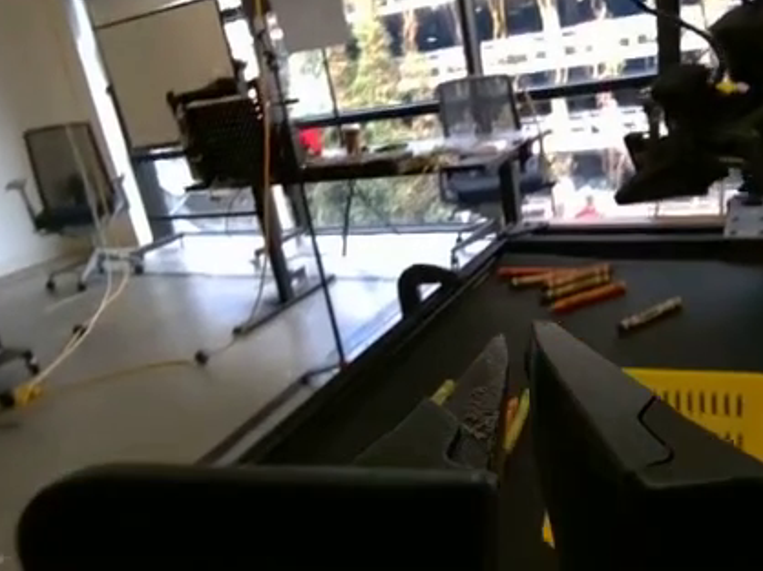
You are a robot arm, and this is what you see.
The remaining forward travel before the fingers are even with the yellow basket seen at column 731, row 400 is 21 centimetres.
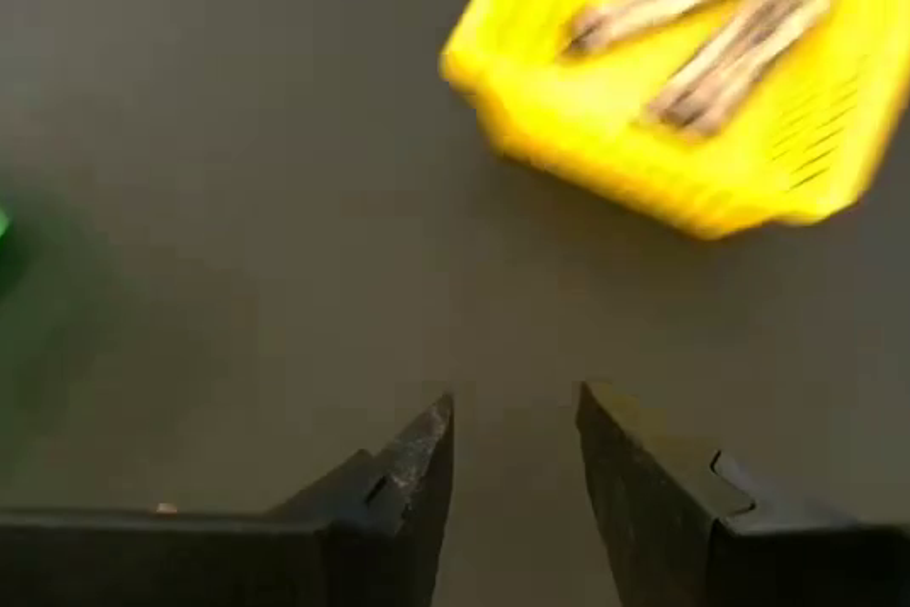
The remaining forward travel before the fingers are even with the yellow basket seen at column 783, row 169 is 8 centimetres.
